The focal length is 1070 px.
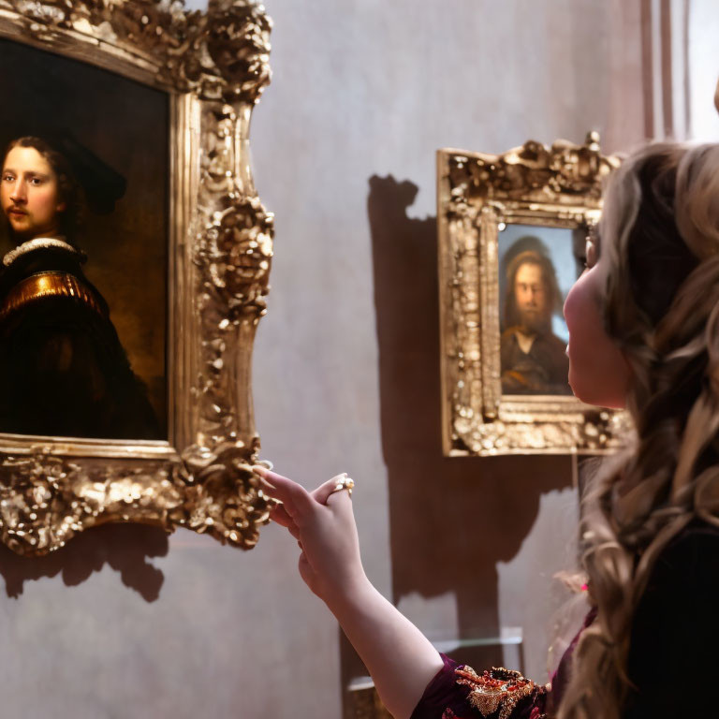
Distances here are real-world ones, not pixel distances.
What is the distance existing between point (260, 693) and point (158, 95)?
1.92m

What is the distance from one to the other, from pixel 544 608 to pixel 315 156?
6.55 ft

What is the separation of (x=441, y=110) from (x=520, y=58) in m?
0.52

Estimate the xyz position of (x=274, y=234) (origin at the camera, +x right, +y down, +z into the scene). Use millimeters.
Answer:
(-282, -415, 3566)

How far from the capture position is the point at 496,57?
445 centimetres

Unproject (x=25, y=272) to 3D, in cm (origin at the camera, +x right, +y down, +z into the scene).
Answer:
(-88, -23, 284)

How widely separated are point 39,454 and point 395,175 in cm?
186

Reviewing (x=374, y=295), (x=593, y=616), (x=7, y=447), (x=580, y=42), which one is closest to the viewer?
(x=593, y=616)

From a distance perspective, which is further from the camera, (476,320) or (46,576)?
(476,320)

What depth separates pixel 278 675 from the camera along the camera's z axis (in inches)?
140

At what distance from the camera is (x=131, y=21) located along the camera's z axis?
3146 mm

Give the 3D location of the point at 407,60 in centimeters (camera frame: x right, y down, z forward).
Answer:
(19, -117, 418)

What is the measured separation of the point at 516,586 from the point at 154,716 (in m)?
1.60

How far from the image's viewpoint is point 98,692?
3.09m

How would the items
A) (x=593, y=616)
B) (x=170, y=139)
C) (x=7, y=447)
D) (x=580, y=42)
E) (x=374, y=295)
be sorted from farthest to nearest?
(x=580, y=42), (x=374, y=295), (x=170, y=139), (x=7, y=447), (x=593, y=616)

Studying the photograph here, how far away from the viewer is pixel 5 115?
284cm

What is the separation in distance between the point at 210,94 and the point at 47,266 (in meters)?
0.82

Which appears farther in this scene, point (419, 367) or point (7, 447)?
point (419, 367)

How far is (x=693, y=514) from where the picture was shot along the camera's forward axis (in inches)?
53.9

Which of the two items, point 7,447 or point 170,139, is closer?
point 7,447

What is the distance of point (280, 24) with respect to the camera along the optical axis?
3807 mm

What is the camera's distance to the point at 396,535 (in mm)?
3949

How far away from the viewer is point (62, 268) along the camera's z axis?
116 inches
